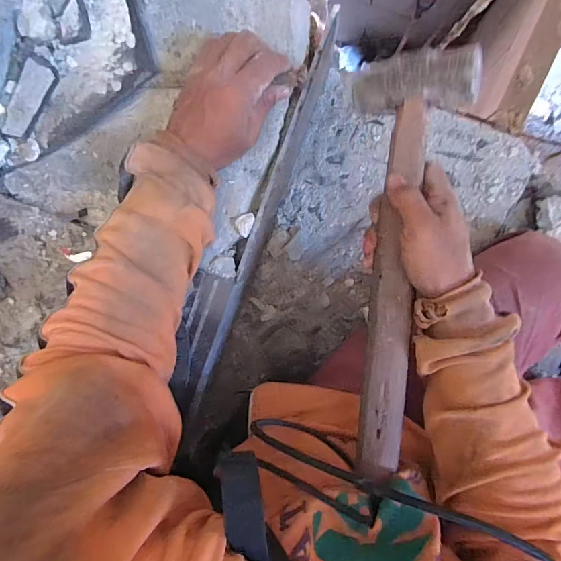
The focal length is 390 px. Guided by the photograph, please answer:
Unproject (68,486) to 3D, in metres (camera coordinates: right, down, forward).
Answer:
(-0.112, 0.108, 0.208)

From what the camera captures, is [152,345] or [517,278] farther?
[517,278]

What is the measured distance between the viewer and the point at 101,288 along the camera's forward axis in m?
0.331

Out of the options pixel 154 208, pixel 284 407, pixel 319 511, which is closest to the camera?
pixel 319 511

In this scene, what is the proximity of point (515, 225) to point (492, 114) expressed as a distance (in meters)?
0.835

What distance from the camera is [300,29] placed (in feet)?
1.242

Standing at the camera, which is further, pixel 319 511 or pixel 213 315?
pixel 213 315

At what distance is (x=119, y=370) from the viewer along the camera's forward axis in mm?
316

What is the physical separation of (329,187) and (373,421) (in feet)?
1.061

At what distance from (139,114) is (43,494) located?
337mm

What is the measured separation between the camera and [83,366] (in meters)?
0.297

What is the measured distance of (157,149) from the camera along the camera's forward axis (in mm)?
331

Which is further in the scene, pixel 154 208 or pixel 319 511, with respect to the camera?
pixel 154 208

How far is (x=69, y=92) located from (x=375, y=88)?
29.0 cm

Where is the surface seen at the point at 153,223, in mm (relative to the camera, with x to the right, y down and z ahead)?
(-110, -50, 342)

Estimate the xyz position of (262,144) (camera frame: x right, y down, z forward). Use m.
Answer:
(-0.018, -0.134, 0.390)

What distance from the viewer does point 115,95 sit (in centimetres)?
37.9

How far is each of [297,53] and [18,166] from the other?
0.993 ft

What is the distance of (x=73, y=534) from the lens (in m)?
0.187

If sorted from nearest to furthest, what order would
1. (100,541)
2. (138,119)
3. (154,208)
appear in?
(100,541), (154,208), (138,119)

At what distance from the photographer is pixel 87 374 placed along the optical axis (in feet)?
0.958

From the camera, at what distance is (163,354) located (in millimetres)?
362

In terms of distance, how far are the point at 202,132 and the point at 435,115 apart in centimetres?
34.4
